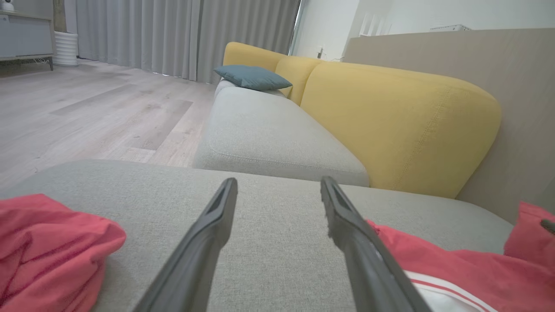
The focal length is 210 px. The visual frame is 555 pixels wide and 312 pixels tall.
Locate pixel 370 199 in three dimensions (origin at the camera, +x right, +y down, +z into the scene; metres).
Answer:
(0.192, 0.072, 0.439)

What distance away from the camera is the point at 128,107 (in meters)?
1.62

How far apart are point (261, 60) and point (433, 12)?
70.48 inches

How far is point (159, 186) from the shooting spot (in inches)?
13.00

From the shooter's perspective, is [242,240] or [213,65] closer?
[242,240]

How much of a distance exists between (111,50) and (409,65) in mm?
3750

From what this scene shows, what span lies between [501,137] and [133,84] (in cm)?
291.1

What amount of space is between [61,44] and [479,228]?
3583 millimetres

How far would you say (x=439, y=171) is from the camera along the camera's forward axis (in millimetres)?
654

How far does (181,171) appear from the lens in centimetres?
39.4

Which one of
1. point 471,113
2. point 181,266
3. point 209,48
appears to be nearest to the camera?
point 181,266

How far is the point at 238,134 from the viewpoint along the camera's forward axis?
656 millimetres

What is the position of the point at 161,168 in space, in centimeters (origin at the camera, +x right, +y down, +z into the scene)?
(-21.5, 0.7, 39.0)

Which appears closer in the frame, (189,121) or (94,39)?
(189,121)

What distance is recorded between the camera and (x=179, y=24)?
2.93 metres

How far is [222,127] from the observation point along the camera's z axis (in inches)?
27.39

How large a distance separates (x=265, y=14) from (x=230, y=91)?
2.57 metres

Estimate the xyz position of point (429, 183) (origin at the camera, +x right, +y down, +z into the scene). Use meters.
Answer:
(0.487, 0.060, 0.673)

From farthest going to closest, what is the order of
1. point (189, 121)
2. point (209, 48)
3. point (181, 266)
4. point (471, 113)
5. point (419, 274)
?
point (209, 48), point (189, 121), point (471, 113), point (419, 274), point (181, 266)

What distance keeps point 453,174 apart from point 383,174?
21.8cm

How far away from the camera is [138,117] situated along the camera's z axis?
4.919 ft

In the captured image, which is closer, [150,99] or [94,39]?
[150,99]

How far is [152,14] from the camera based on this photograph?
9.254 feet
